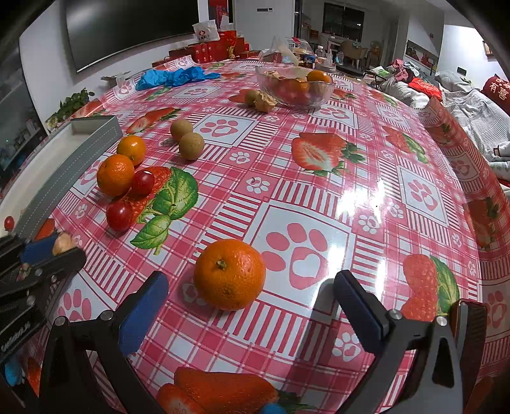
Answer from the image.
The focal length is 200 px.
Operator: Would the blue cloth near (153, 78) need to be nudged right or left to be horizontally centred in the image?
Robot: right
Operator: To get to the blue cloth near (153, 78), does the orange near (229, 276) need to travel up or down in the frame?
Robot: up
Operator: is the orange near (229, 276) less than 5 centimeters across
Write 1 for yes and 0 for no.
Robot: 1
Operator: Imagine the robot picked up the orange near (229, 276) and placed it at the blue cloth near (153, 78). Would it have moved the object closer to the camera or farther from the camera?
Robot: farther
